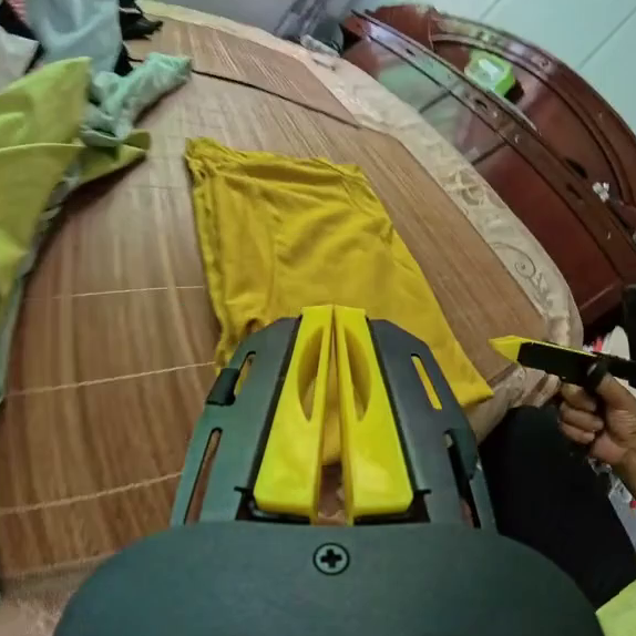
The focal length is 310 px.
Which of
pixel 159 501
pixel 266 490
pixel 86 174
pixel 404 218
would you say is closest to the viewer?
pixel 266 490

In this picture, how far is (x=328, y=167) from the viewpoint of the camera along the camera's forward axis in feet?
1.60

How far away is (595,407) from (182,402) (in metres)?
0.36

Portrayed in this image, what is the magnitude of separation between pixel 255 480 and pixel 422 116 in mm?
1452

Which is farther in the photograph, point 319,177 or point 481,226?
point 481,226

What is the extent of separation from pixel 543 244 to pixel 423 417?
106.5cm

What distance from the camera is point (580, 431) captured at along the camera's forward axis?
8.86 inches

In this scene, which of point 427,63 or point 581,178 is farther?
point 427,63

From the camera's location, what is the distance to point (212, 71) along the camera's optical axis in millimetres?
583

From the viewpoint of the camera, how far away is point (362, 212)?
0.47 metres

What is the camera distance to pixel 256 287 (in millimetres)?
275

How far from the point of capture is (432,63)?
1.10 meters

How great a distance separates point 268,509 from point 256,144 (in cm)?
54.3

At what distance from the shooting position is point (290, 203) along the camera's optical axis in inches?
15.33

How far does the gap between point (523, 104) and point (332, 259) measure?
1.31 m

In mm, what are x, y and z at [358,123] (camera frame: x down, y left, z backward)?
(-608, -121, -859)

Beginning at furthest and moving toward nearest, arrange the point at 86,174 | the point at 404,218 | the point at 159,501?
the point at 404,218, the point at 86,174, the point at 159,501

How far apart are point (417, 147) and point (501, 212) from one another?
1.250ft

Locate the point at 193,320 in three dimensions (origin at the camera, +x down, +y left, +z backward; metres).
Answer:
(0.002, 0.105, -0.251)

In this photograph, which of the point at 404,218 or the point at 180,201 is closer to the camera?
the point at 180,201

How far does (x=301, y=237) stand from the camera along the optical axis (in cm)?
35.5

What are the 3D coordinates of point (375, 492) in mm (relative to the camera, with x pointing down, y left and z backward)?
(39, -12, -62)

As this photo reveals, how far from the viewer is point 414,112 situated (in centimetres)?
109.9
